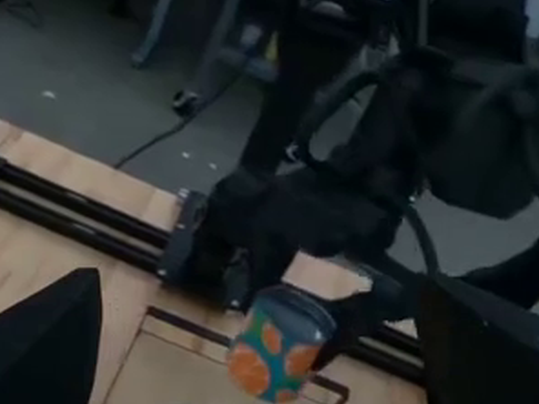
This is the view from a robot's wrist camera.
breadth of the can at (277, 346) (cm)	5.3
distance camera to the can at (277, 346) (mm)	407
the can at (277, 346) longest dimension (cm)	8.7
